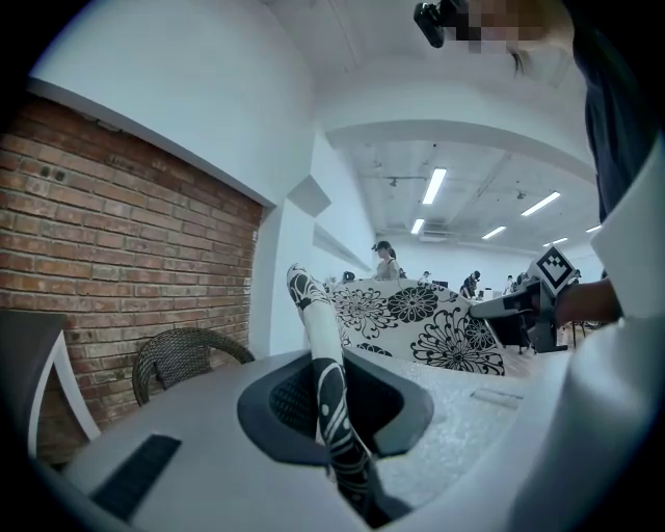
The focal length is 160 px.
Compute the depth of the surface at (x=283, y=309) in camera coordinates. Measure in feet. Format: JSON
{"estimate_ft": 3.4}

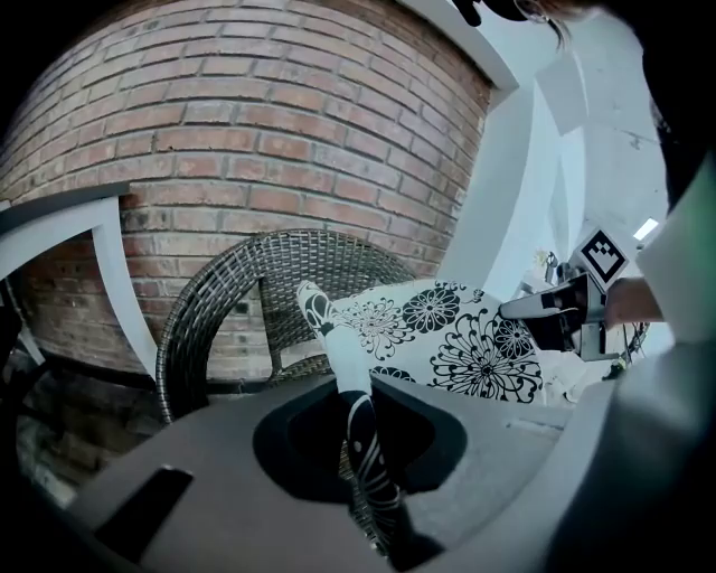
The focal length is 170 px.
Compute the depth of the surface at (x=265, y=283) in camera coordinates. Measure in feet. Format: JSON
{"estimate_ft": 1.0}

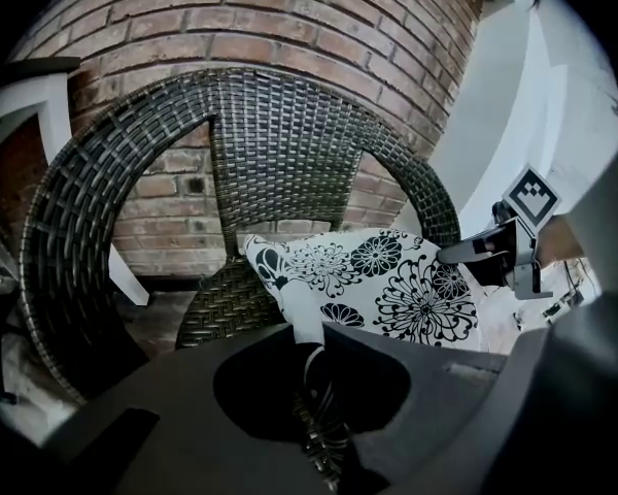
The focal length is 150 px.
Compute the depth of the surface at (x=202, y=269) in camera coordinates. Measure in feet. Format: JSON
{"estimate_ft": 1.6}

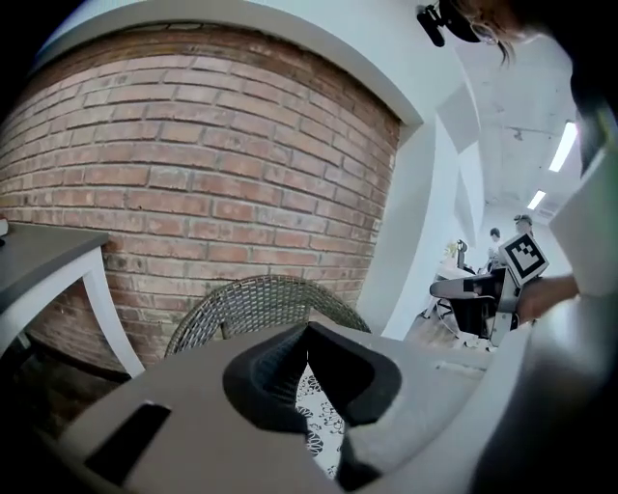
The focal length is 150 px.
Compute the depth of the surface at (x=369, y=320) in camera coordinates. Measure in feet. Format: JSON
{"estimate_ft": 2.1}

